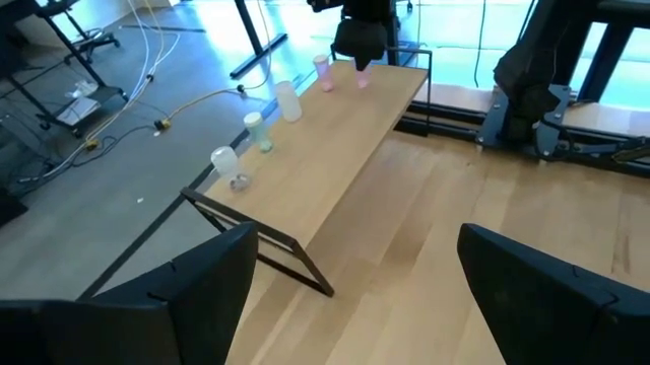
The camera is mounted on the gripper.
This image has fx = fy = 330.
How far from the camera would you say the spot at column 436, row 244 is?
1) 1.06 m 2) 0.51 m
2
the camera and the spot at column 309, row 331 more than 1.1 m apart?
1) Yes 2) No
2
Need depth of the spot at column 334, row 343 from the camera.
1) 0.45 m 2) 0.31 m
1
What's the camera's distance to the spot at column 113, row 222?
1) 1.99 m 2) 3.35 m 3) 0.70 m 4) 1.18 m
1
